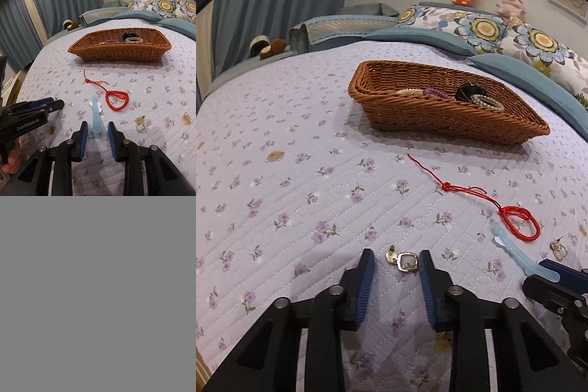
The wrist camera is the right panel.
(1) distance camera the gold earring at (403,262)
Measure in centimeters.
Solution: 12.0 cm.
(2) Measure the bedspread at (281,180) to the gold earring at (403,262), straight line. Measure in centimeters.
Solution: 13.0 cm.
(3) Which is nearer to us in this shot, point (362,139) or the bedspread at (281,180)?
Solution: The bedspread at (281,180).
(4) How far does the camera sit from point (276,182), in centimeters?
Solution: 15.0 cm.
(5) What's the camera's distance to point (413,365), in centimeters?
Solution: 7.4 cm.
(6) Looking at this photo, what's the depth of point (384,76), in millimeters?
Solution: 287 mm.
